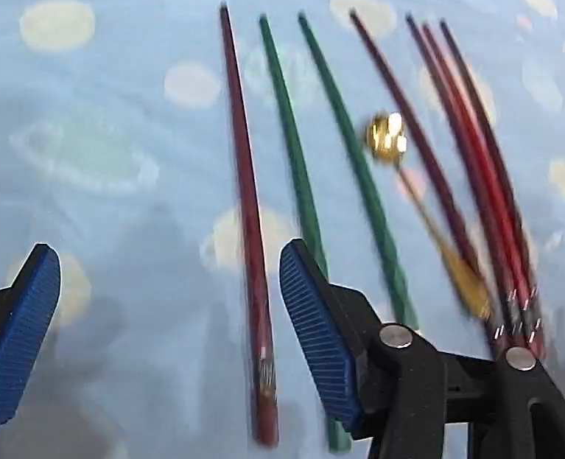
point 132,228 range from camera: 18.7 centimetres
depth to point 363,348: 8.6 centimetres
estimated depth of point 64,293: 16.8 centimetres
point 132,228–point 173,355 distance: 5.8 centimetres
